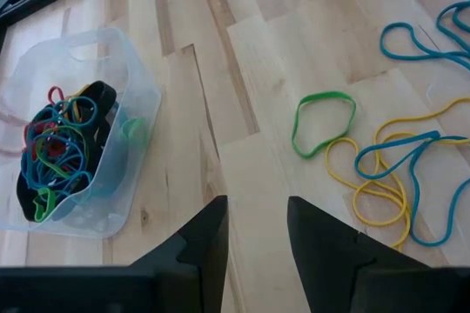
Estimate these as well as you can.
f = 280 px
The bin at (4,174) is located 395 mm from the end effector's fingertips.
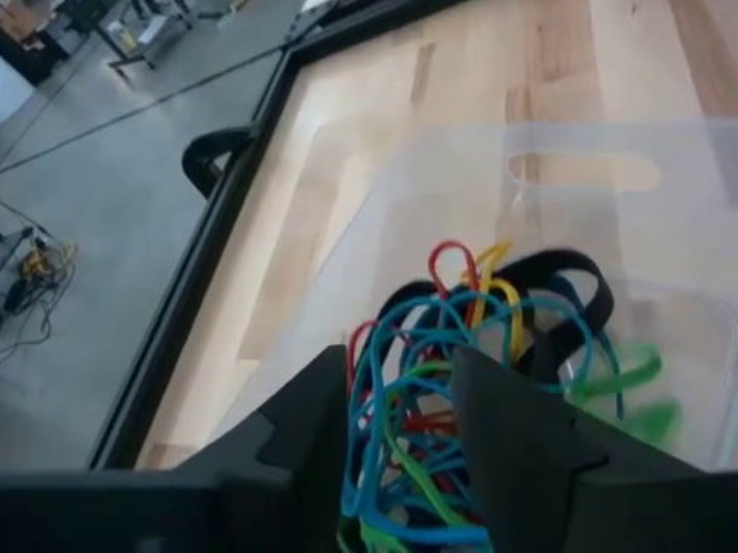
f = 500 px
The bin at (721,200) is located 195 mm from the end effector's fingertips.
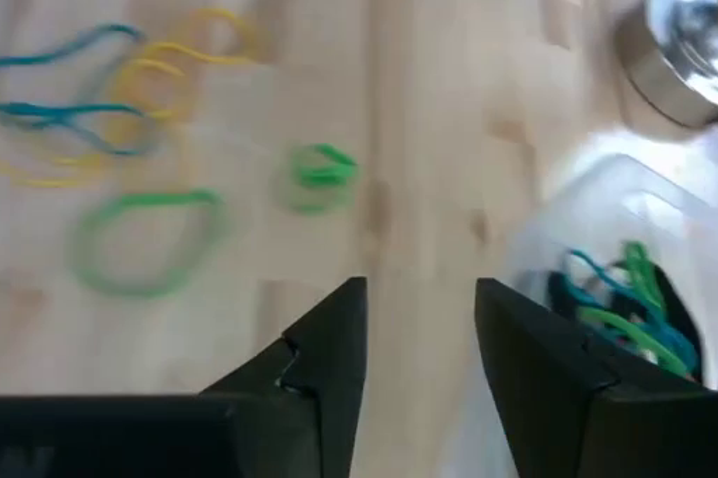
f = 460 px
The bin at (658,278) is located 225 mm from the end effector's fingertips.
